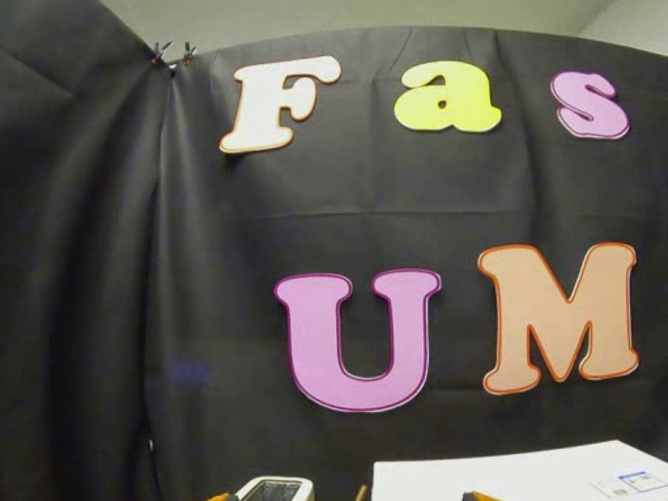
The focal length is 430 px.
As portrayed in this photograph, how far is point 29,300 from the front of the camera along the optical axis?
522 millimetres

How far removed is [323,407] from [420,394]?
0.599 ft

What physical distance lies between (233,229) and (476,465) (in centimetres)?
66.5

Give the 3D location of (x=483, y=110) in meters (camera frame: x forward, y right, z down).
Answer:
(0.840, 0.321, -0.362)

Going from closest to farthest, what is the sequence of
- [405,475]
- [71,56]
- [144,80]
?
[405,475], [71,56], [144,80]

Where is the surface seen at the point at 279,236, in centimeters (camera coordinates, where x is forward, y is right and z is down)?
(82.4, -10.9, -3.4)

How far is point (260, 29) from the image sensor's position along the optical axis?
1.862 meters

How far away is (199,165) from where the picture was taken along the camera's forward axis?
0.908 meters

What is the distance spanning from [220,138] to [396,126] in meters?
0.401

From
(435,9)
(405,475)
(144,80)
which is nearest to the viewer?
(405,475)

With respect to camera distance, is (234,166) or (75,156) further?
(234,166)

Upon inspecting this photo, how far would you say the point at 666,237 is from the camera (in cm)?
68.9

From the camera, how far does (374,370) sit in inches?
28.55

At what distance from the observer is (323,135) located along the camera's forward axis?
881 millimetres

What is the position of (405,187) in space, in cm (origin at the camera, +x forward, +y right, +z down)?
(81.1, 14.0, -14.3)

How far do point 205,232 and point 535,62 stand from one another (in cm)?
90.8

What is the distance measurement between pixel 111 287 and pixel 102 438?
32.6cm

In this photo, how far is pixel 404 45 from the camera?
3.101 feet

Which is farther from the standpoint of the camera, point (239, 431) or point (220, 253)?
point (220, 253)

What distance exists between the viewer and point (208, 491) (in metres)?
0.703

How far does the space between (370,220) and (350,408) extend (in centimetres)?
40.6

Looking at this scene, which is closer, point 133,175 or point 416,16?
point 133,175

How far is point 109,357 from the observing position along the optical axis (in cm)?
67.5
